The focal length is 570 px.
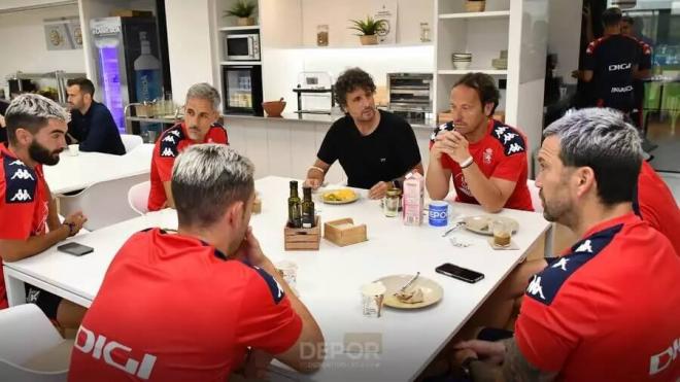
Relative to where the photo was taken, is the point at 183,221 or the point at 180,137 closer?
the point at 183,221

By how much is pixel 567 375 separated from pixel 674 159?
549 cm

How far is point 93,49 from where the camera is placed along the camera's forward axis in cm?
646

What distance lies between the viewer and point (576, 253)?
131 centimetres

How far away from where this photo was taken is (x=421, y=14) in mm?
4906

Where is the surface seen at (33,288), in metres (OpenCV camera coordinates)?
(-1.16, 0.37, 2.15)

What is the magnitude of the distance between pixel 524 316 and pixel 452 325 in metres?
0.27

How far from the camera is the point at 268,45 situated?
5250 millimetres

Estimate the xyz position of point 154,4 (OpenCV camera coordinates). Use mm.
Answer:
(-2196, -2202, 6691)

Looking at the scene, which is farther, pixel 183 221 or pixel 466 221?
pixel 466 221

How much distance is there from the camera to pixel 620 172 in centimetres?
136

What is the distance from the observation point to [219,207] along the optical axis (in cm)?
138

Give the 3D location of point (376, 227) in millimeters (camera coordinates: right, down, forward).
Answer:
(153, 151, 2371)

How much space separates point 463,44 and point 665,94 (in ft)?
8.30

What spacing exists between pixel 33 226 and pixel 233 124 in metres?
3.56

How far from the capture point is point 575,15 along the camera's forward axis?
521cm

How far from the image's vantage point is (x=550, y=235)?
2533 millimetres

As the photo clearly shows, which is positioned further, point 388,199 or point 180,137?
point 180,137

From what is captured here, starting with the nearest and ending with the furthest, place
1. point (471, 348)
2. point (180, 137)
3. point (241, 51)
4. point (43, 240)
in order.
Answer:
point (471, 348) → point (43, 240) → point (180, 137) → point (241, 51)

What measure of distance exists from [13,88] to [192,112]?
620 cm

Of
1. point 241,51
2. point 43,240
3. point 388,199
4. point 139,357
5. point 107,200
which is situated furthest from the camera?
point 241,51

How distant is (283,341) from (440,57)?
11.5 feet

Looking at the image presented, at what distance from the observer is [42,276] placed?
1.92 m
